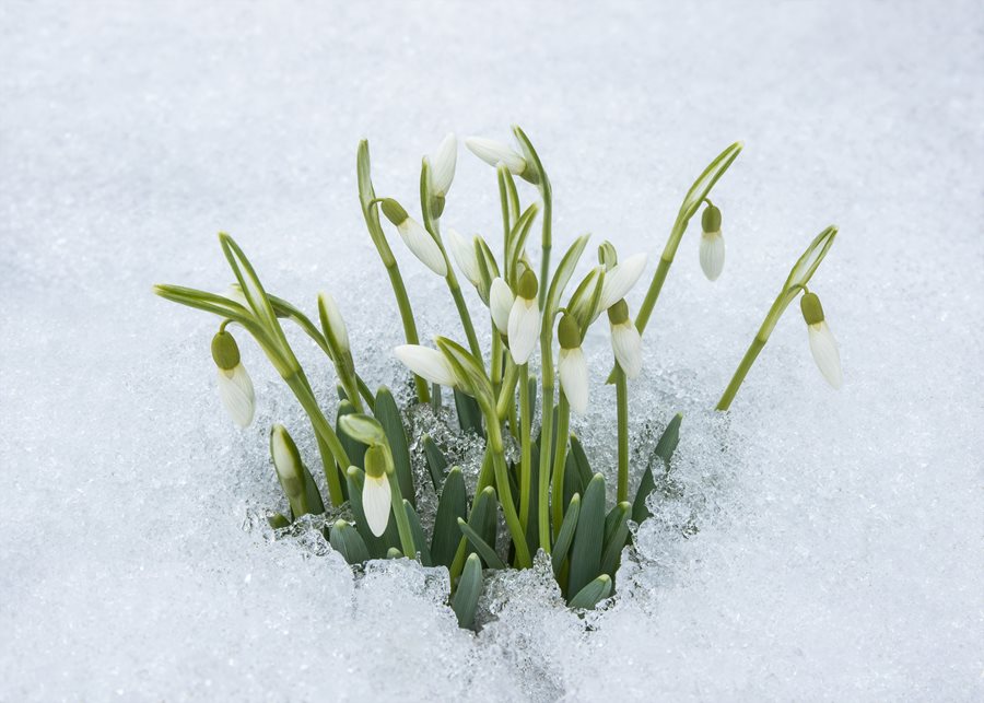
Tell me how long the white snowdrop bloom at pixel (572, 365) is, end to end. Use cm. Roughly 2.3 centimetres at its longest.
Tell me how long the snowdrop flower at pixel (821, 340) is, end to end. Use cm. Roughly 2.5 centimetres at its longest.
Edge to edge, how wide is the green leaf at pixel (588, 537) in cm? Close to 0.8 centimetres.
gripper aperture needed for the white snowdrop bloom at pixel (572, 365) in cm? About 0.7 centimetres, judging by the image.
Does the clump of snowdrops at pixel (488, 384) have a width larger than 8 centimetres? yes
